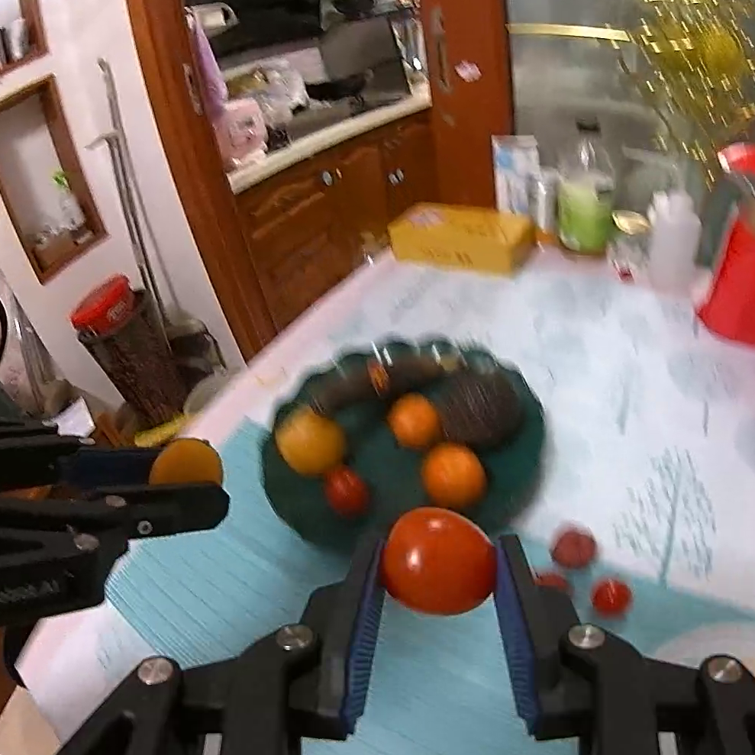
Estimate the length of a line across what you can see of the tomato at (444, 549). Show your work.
True span ≈ 2.5 cm
Edges: (424, 613), (456, 514)
Span in pixels = sqrt((456 - 424)^2 + (613 - 514)^2) = 104 px
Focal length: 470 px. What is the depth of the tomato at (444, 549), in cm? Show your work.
Distance from the camera = focal length * true span / span in pixels = 470 * 2.5 / 104 = 11.3 cm
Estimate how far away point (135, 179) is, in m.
0.991
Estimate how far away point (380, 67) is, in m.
1.531
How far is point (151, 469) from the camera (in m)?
0.140
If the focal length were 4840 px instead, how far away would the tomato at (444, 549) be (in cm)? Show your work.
Distance from the camera = focal length * true span / span in pixels = 4840 * 2.5 / 104 = 116.3 cm
